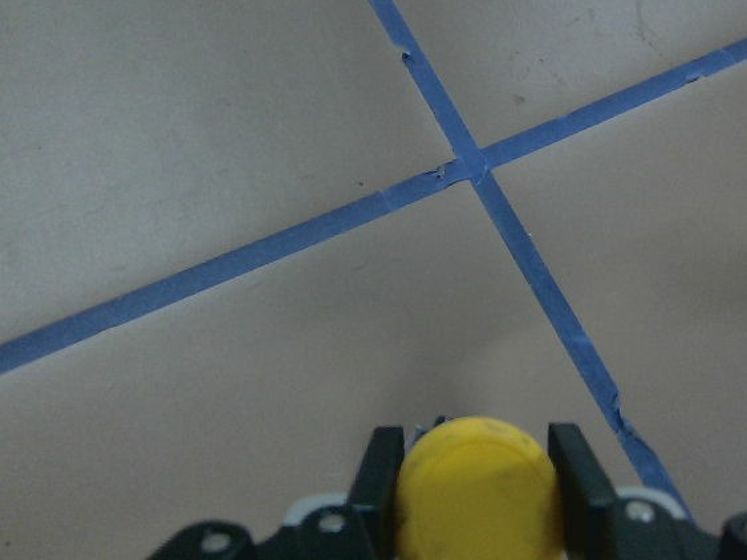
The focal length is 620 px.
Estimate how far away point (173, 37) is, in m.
0.260
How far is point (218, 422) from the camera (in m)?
0.209
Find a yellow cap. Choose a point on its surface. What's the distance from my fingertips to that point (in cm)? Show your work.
Where the fingertips would meet: at (472, 463), depth ≈ 16.0 cm
Yellow cap: at (475, 499), depth ≈ 13.4 cm
Ahead = object depth - fingertip depth = 13.4 - 16.0 = -2.6 cm
Right of the fingertips ≈ -0.1 cm
Down from the fingertips ≈ -0.2 cm
Distance = sqrt(ahead^2 + right^2 + down^2) = sqrt((-2.6)^2 + (-0.1)^2 + (-0.2)^2) = 2.6 cm
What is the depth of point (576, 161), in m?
0.258
